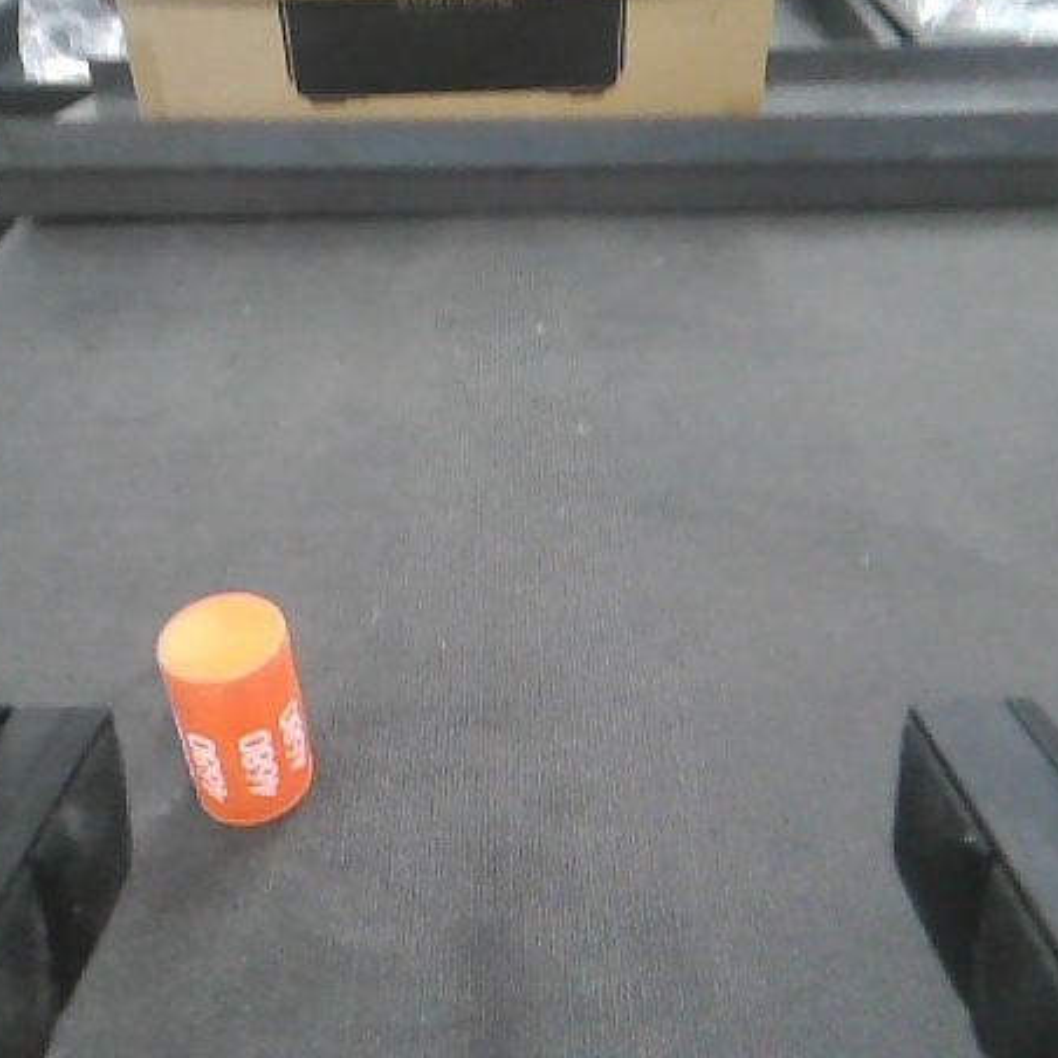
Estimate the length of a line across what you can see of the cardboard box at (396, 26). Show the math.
Physical size ≈ 45.5 cm
Edges: (127, 26), (768, 26)
Size in the image = 768 − 127 = 641 px
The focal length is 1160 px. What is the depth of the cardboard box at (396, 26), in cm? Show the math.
Depth = focal length × physical size ÷ size in the image = 1160 × 45.5 ÷ 641 = 82.3 cm
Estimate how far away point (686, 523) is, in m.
0.58
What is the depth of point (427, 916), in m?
0.41
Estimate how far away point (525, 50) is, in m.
0.83
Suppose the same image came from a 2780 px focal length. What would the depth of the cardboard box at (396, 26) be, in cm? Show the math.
Depth = focal length × physical size ÷ size in the image = 2780 × 45.5 ÷ 641 = 197.3 cm
